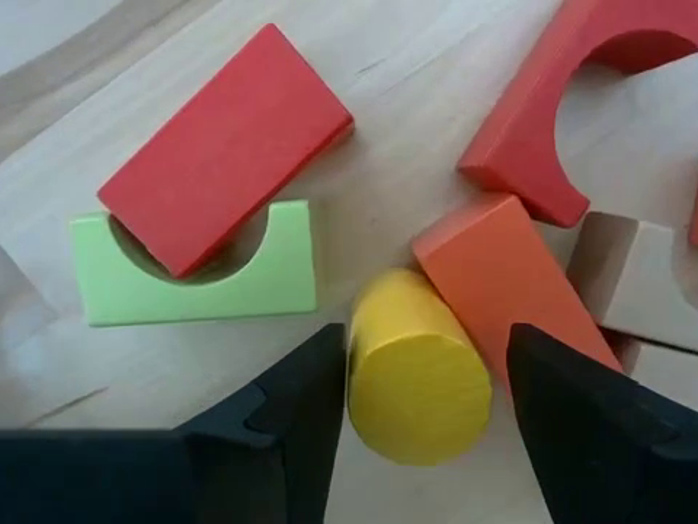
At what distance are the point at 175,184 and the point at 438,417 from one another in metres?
0.081

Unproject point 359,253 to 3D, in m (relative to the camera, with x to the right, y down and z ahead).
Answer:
(0.004, -0.002, 0.149)

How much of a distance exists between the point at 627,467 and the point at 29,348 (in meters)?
0.172

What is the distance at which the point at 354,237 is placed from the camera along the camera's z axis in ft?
0.485

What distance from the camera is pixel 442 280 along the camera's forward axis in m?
0.121

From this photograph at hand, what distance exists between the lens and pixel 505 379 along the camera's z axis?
0.411 ft

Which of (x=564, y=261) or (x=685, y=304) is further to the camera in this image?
(x=564, y=261)

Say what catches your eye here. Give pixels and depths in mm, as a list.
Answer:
- orange bar [512, 293]: 120 mm
- tan arch [665, 293]: 118 mm
- red arch [535, 109]: 111 mm
- red bar [224, 146]: 114 mm
- small cylinder [420, 368]: 91 mm
- light green arch [199, 274]: 127 mm

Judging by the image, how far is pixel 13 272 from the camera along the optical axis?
0.153 metres

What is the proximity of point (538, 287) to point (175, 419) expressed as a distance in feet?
0.410

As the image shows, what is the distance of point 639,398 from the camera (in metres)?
0.067

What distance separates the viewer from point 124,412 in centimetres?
16.1

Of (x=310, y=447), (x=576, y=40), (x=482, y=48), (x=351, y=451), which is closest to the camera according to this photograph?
(x=310, y=447)

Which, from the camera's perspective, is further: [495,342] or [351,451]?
[351,451]

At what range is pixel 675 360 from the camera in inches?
4.79

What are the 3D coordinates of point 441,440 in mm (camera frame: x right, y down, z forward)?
(19, 36, 94)

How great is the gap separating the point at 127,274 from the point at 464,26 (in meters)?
0.115

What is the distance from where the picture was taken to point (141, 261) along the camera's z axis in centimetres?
12.3
